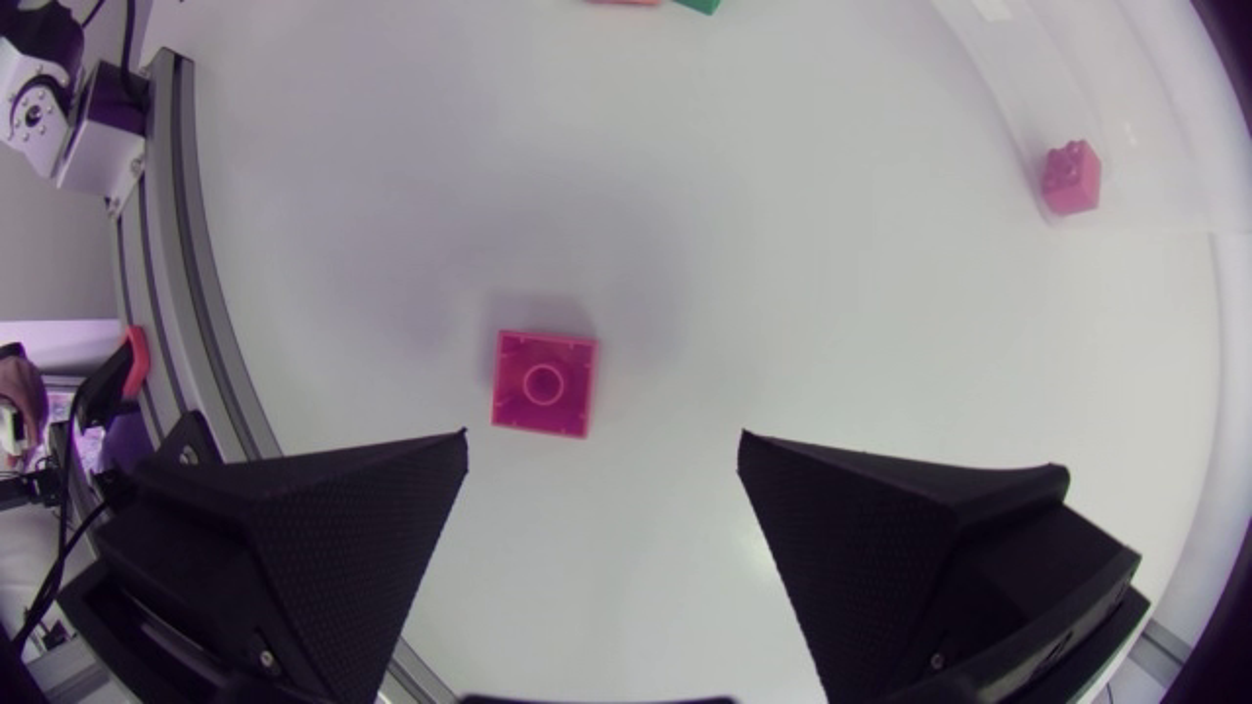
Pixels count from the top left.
Input: For my lab report, what is the width of the pink brick located at (544, 362)? I need it in inches.
Output: I'd put it at 1.2 inches.
Input: Can you tell how far the pink brick located at (544, 362) is from the camera? I need it in inches.
Output: It's roughly 5.6 inches from the lens.
